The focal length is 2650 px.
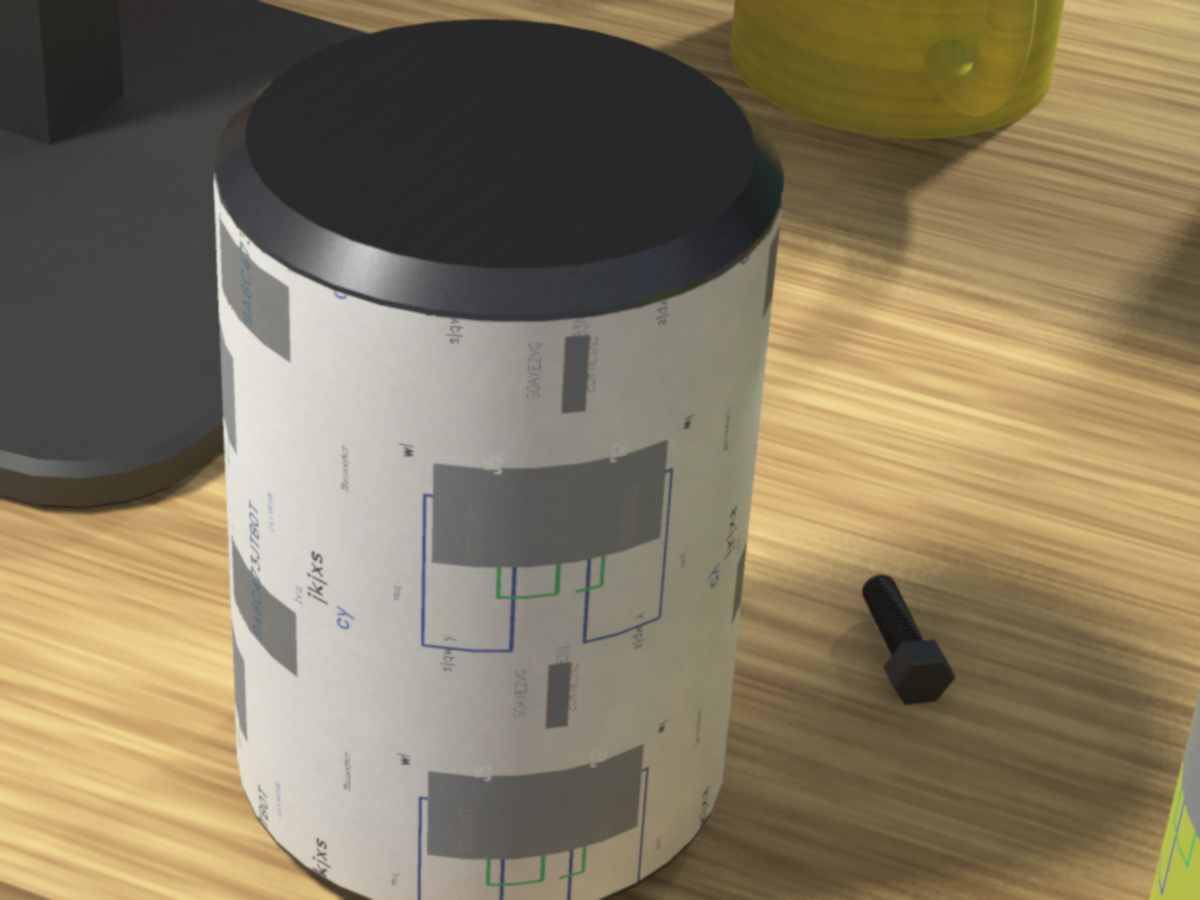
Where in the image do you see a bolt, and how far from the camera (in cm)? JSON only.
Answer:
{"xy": [906, 645], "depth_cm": 42.1}

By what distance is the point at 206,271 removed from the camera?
1.639 ft

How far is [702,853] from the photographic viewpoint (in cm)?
39.4

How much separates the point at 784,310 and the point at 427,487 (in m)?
0.198

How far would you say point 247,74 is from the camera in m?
0.564

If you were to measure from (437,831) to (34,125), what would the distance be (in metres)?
0.226

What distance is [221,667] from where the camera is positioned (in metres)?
0.423

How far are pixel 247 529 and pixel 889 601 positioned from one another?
0.400ft

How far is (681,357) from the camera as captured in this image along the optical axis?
1.079 ft

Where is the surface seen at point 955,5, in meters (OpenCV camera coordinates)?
(0.075, -0.094, 0.558)

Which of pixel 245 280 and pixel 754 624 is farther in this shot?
pixel 754 624

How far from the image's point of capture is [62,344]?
47.7 centimetres

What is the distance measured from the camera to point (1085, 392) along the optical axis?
499 millimetres

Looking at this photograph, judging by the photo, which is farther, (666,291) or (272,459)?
(272,459)

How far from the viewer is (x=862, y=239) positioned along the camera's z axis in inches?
21.28

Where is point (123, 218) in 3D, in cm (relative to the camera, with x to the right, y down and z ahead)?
(-9.2, -4.5, 51.4)

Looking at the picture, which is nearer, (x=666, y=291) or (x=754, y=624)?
(x=666, y=291)

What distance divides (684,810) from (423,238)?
0.344ft
